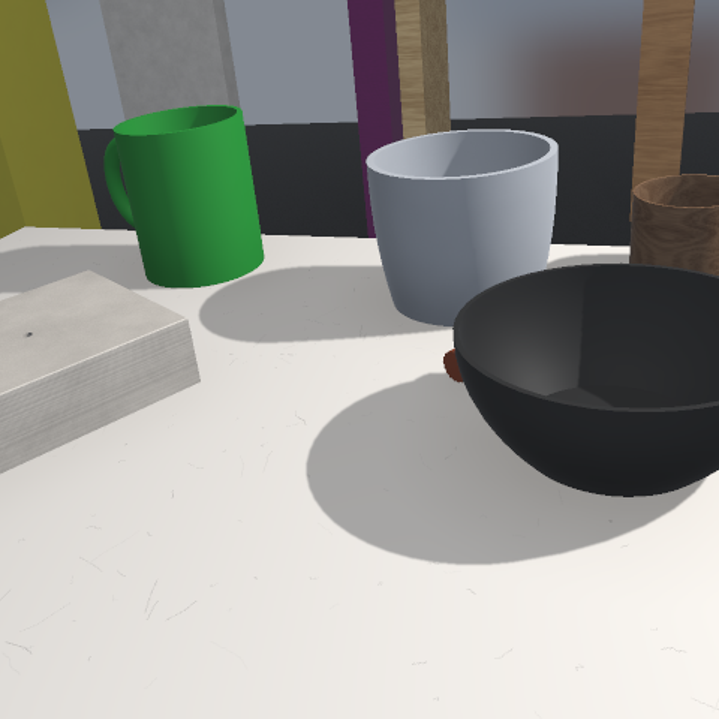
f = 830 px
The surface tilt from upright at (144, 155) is 0°.
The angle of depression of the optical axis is 28°.
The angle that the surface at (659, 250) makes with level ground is 90°.
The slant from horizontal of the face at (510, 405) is 82°.
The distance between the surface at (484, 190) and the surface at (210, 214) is 17.1 cm.
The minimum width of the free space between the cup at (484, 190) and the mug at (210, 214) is 9.0 cm.
